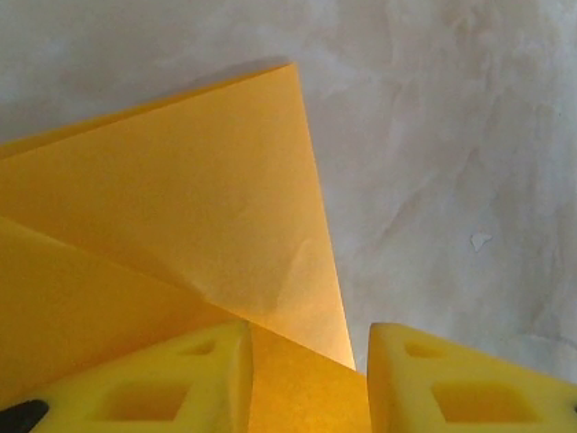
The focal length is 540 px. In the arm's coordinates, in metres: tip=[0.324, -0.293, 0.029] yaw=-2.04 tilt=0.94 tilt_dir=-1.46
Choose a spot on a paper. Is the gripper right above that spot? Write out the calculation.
Paper: at (120, 217)
Going straight down, the gripper lands at: (263, 334)
Error right in the picture ≈ -0.028 m
Error up in the picture ≈ 0.024 m
Picture right, in the arm's axes = (cos(yaw), sin(yaw)) = (cos(-2.04), sin(-2.04)) = (-0.452, -0.892)
Picture up, in the arm's axes = (-sin(yaw), cos(yaw)) = (0.892, -0.452)
Move = error right × picture right + error up × picture up = -0.028 × (-0.452, -0.892) + 0.024 × (0.892, -0.452) = (0.034, 0.014) m
New position = tip + move = (0.324, -0.293) + (0.034, 0.014) = (0.358, -0.279) m
Distance to move = √(0.034² + 0.014²) = 0.037 m
Lined up (within 0.02 m)? 0.037 ≥ 0.02, so no
